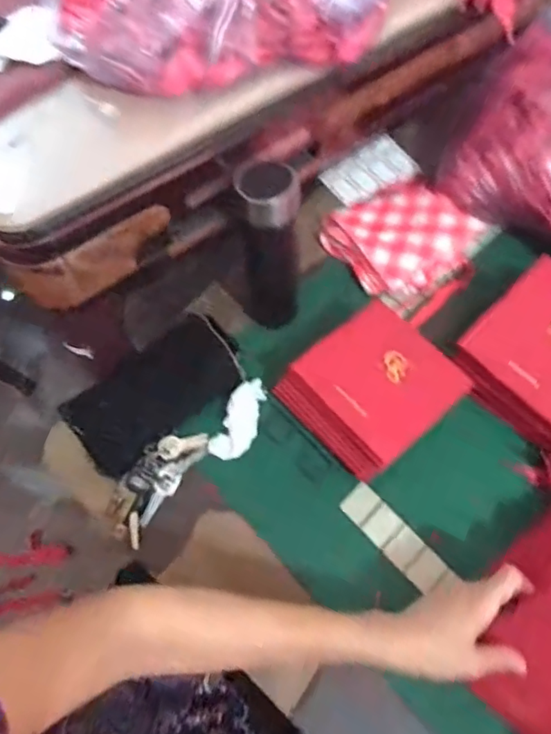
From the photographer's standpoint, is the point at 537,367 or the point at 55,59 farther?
the point at 537,367

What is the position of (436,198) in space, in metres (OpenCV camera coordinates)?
(0.210, -0.220, 0.703)

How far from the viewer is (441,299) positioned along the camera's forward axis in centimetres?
67.0

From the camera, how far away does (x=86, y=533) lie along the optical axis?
103.5 cm

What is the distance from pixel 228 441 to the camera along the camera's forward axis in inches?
23.52

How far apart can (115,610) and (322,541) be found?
265mm

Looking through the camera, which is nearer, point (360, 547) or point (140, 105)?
point (140, 105)

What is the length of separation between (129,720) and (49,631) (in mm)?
204

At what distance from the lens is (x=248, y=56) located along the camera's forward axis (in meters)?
0.45

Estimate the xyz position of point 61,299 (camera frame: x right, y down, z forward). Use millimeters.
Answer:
(-196, -62, 494)

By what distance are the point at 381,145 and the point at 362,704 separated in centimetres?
71.6

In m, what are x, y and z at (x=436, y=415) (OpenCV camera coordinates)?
(0.168, 0.051, 0.561)

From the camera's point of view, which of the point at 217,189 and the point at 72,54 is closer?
the point at 72,54

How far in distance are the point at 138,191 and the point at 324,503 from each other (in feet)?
1.21

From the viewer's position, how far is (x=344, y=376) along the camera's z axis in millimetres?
577

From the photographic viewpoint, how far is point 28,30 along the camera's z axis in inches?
18.67

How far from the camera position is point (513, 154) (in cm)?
65.7

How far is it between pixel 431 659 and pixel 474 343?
0.32m

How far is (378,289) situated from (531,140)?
25.0 cm

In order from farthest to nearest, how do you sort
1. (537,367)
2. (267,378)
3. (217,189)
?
(267,378) → (537,367) → (217,189)

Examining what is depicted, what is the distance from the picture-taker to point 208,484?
0.63 m

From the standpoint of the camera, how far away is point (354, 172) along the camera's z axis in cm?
77.3

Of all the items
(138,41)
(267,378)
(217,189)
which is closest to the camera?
(138,41)
